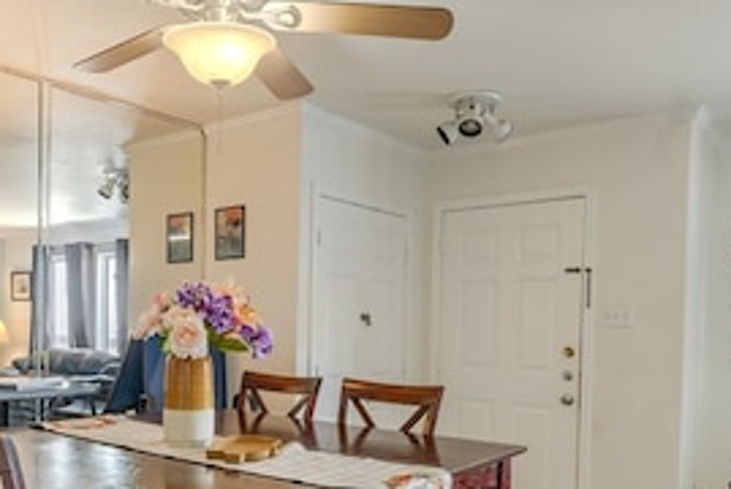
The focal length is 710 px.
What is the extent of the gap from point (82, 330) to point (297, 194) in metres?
1.31

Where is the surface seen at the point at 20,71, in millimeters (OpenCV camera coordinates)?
(-1574, -768, 3173)

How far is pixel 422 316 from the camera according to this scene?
4640 mm

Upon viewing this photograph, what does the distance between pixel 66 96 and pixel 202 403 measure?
2.06 meters

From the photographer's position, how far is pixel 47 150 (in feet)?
11.1

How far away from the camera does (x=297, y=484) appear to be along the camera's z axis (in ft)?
5.20

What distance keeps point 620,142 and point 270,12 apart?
106 inches

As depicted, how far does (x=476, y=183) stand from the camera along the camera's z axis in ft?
15.0

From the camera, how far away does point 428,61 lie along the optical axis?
10.5 feet

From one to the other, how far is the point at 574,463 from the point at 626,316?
87 centimetres

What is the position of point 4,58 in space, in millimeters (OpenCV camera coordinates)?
(-1574, -792, 3032)

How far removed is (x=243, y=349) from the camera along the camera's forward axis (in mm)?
2028

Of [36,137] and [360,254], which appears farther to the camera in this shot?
[360,254]

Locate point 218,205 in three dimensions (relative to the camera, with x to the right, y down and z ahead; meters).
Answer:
(-0.84, -0.20, 3.97)

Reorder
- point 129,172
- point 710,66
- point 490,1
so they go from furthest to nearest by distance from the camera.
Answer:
point 129,172 > point 710,66 > point 490,1

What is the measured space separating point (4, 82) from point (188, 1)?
67.7 inches

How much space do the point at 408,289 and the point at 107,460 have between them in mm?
2936

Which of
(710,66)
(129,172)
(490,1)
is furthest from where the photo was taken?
(129,172)

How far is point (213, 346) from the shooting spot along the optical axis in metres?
2.07

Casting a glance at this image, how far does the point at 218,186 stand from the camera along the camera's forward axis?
3993mm

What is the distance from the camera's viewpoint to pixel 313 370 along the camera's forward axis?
145 inches

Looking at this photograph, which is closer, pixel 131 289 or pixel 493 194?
pixel 131 289

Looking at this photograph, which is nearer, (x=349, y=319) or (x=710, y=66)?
(x=710, y=66)
